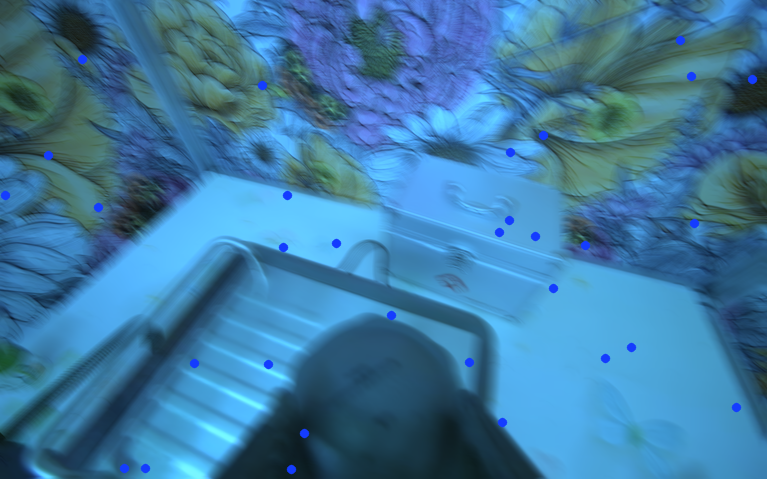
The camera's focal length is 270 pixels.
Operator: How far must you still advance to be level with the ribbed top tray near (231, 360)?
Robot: 0.055 m.
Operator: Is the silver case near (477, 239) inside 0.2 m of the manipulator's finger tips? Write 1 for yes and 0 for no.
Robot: 0
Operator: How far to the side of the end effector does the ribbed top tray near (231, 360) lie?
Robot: 0.089 m left.
